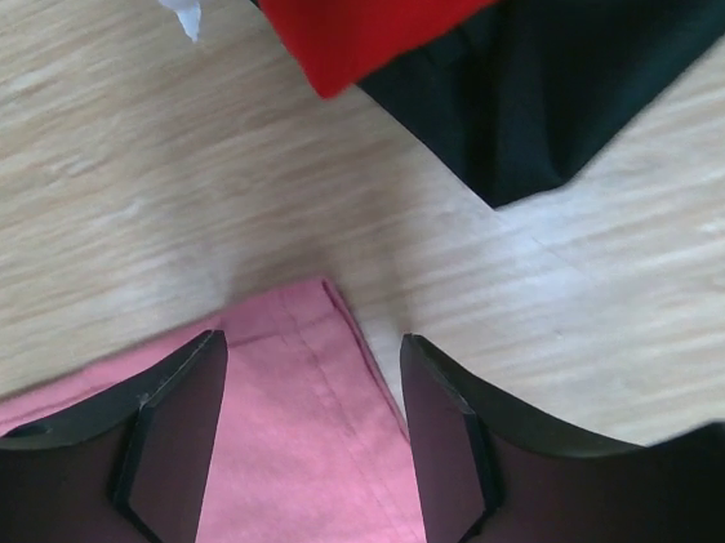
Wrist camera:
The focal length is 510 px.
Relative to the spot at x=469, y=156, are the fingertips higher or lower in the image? lower
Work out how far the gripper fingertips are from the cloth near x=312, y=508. 3 inches
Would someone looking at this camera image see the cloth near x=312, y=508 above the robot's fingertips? no
